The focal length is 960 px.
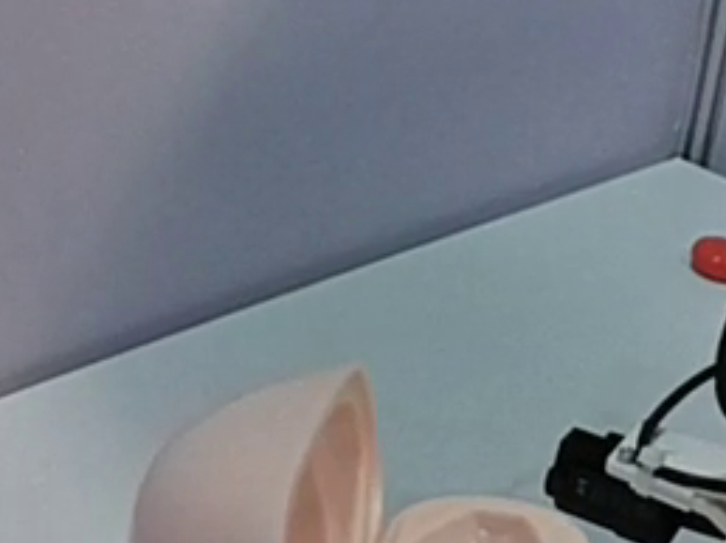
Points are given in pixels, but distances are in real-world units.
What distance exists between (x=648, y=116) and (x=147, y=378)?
558mm

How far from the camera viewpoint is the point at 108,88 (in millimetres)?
514

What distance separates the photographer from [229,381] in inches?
22.38

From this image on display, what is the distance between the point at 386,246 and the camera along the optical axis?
2.360 ft

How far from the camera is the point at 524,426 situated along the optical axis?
0.543 metres

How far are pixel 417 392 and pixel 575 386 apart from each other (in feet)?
0.325

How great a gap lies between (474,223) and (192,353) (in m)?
0.288

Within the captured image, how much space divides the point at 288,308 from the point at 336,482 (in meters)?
0.560

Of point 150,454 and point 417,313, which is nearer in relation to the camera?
point 150,454

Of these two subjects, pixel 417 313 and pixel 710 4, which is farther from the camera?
pixel 710 4

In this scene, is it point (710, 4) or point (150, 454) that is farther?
point (710, 4)

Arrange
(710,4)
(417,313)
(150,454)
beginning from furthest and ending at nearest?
(710,4) > (417,313) > (150,454)

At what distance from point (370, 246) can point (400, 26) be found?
6.44 inches

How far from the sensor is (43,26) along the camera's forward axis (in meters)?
0.473

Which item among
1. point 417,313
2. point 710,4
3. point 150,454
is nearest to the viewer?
point 150,454

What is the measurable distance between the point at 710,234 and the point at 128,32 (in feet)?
1.685

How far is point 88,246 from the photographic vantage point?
549 mm

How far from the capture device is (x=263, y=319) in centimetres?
63.0

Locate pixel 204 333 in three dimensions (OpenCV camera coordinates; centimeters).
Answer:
(-10.2, 3.9, 61.0)

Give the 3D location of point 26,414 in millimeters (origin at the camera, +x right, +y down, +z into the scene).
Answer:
(-195, 81, 528)

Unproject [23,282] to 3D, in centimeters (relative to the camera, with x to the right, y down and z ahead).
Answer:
(-19.5, 0.6, 52.8)

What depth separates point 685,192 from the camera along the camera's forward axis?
84.8 cm

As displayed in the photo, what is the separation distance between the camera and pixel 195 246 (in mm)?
600
